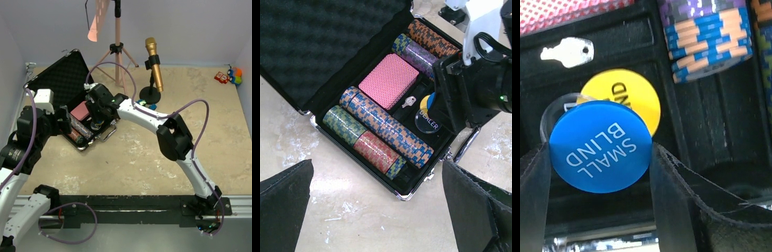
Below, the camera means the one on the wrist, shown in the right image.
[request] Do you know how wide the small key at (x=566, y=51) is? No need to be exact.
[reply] 18 mm
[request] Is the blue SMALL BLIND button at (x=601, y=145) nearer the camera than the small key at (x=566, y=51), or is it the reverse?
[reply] The blue SMALL BLIND button
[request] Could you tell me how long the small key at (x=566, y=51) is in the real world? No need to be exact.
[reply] 31 mm
